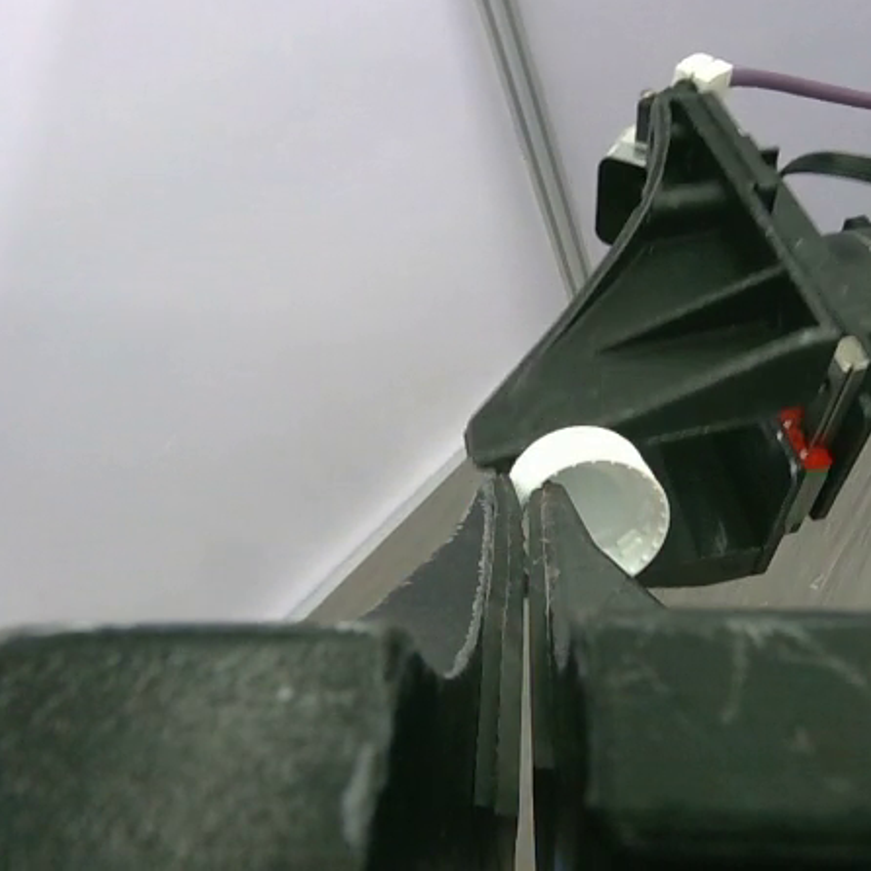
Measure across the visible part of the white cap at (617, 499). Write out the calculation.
True span ≈ 3.2 cm
Opposite edges: (533, 443), (667, 533)
Apparent span = √((667 - 533)² + (533 - 443)²) = 161 px
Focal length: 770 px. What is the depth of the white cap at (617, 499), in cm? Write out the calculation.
Depth = focal length × true span / apparent span = 770 × 3.2 / 161 = 15.3 cm
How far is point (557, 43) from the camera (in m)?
0.79
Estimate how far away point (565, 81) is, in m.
0.81
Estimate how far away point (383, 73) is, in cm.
74.2
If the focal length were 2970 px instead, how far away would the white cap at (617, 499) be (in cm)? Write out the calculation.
Depth = focal length × true span / apparent span = 2970 × 3.2 / 161 = 59.0 cm
